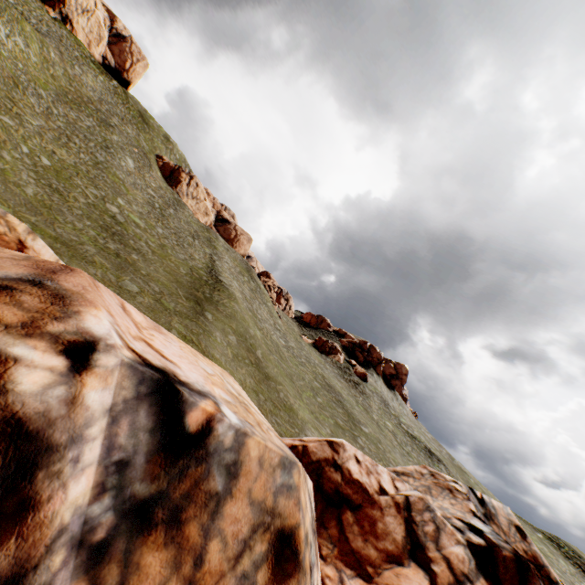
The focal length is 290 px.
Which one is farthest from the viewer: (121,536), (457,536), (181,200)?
(181,200)

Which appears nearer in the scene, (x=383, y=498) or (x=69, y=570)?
(x=69, y=570)

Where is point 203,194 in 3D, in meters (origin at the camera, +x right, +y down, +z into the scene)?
(-18.67, -20.59, 61.28)

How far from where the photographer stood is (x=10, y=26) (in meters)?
29.7

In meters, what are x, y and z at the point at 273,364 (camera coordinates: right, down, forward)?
(-1.78, 6.81, 27.75)

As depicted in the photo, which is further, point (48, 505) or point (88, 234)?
point (88, 234)

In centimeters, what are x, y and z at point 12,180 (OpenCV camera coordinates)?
(-1763, -705, 1841)

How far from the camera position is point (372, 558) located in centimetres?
865

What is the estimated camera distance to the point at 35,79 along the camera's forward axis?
30781 mm

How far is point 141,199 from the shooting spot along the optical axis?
36250 mm

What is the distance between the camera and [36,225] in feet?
55.7

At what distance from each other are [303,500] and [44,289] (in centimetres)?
427

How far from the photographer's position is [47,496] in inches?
82.1

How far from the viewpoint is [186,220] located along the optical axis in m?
46.0

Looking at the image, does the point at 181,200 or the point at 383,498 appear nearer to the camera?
the point at 383,498

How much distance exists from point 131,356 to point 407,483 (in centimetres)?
1433

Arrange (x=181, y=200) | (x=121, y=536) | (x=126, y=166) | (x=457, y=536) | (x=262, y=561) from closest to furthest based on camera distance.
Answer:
(x=121, y=536) → (x=262, y=561) → (x=457, y=536) → (x=126, y=166) → (x=181, y=200)

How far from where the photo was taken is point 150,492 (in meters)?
2.78

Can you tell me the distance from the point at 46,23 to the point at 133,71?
2140 cm

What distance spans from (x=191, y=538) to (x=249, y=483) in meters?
0.84

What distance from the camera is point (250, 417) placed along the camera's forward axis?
472cm

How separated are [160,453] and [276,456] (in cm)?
173

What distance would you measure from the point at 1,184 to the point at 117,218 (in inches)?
376
